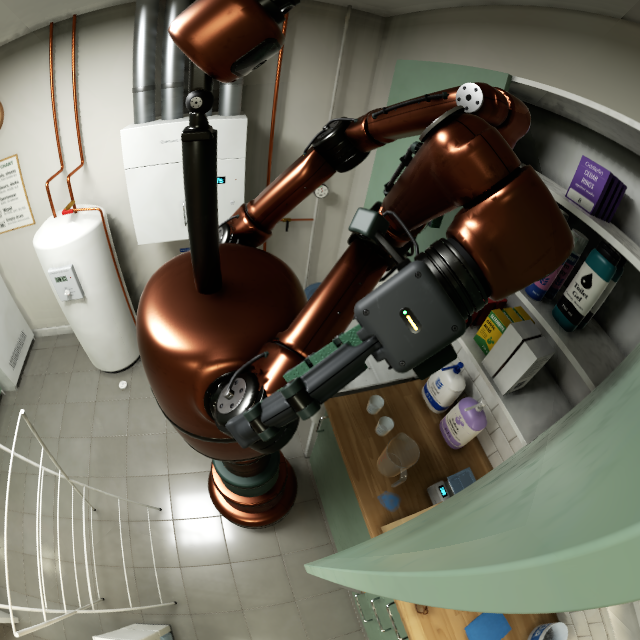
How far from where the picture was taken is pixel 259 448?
0.42 metres

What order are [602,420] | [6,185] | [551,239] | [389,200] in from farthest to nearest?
[6,185]
[389,200]
[551,239]
[602,420]

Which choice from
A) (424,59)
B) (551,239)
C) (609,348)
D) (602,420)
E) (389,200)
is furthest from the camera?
(424,59)

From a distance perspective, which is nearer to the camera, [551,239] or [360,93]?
[551,239]

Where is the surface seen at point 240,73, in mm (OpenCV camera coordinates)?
(-96, -299, 274)

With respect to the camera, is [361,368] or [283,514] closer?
[361,368]

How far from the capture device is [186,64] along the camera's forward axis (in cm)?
117.9

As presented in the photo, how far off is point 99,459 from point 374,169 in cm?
236.6

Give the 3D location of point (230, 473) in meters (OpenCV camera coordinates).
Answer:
(-0.366, 0.627, 1.097)

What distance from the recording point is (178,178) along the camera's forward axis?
53.82 inches

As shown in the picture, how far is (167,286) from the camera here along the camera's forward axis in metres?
0.52

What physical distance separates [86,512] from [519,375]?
7.692 ft

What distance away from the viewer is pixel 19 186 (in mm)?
1200

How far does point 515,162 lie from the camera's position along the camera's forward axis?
0.16 metres

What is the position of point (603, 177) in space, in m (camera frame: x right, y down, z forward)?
(0.592, -0.298, 0.385)

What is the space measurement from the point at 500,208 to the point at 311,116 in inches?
75.83

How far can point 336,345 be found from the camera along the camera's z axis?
32.2cm

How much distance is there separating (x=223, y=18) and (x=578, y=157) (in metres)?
0.94

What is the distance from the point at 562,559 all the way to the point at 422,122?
51.9cm

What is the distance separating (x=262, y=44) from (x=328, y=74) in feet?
5.65

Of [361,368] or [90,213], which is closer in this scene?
[361,368]

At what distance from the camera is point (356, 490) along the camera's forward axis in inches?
37.13

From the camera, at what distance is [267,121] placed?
1597 millimetres
